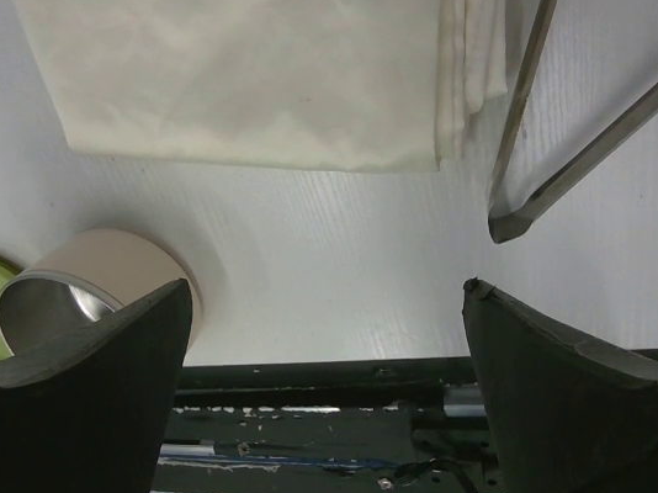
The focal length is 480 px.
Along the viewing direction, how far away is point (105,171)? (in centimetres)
Roughly 30.3 centimetres
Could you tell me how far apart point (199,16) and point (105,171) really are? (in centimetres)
Roughly 12.9 centimetres
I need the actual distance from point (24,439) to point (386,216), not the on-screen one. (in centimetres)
Roughly 21.9 centimetres
